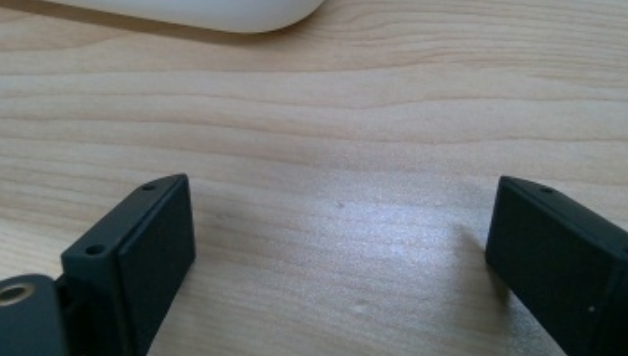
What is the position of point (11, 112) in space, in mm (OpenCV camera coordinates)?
(-96, -21, 122)

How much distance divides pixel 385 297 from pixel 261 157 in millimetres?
52

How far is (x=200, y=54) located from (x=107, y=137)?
4.2 cm

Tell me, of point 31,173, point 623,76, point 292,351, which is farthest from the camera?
point 623,76

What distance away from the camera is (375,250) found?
102 millimetres

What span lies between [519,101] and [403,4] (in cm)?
5.7

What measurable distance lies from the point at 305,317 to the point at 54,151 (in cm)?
8.8

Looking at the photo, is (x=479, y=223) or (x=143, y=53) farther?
(x=143, y=53)

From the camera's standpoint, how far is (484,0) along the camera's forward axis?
0.152 m

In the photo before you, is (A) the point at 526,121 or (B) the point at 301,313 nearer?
(B) the point at 301,313

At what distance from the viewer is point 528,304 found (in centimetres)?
7.8

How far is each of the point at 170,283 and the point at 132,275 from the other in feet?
0.049

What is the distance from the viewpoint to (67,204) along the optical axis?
0.351ft

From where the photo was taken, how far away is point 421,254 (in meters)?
0.102

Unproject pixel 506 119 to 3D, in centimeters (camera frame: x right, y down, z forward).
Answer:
(6.1, -1.8, 12.4)

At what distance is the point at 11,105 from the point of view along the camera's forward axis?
12.3 centimetres

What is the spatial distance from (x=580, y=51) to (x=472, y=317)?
0.352 ft

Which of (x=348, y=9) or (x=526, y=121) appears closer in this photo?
(x=526, y=121)

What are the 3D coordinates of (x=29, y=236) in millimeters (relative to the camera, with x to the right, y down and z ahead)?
(-76, 16, 102)

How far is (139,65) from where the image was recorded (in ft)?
0.433

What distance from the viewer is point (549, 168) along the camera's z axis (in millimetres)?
116

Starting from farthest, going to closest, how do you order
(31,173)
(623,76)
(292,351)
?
(623,76), (31,173), (292,351)

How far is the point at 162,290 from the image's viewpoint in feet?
0.244
